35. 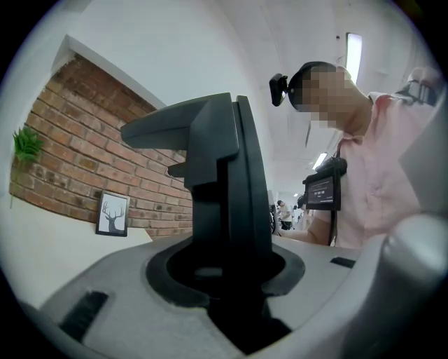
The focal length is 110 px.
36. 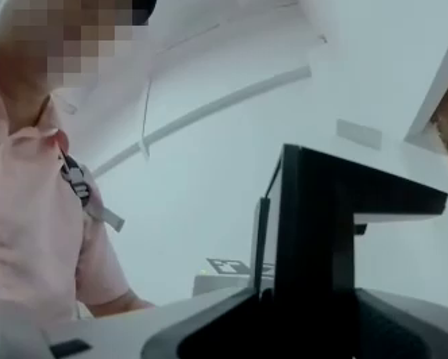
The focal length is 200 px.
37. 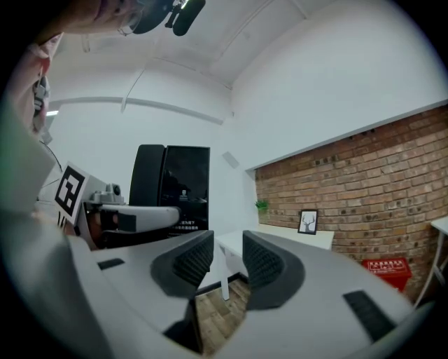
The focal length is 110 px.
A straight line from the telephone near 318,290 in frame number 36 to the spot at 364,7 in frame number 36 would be 0.93 metres long.
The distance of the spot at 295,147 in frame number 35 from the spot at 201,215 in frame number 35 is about 3.86 metres.
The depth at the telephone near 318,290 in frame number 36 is 0.08 metres.
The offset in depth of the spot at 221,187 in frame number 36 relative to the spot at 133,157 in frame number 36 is -0.56 metres.
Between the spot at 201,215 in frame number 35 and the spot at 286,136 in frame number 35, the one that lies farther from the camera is the spot at 286,136 in frame number 35.
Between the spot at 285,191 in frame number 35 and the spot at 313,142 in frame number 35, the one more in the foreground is the spot at 313,142 in frame number 35.
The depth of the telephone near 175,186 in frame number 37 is 0.14 metres.
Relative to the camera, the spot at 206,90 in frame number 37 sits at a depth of 1.36 metres.
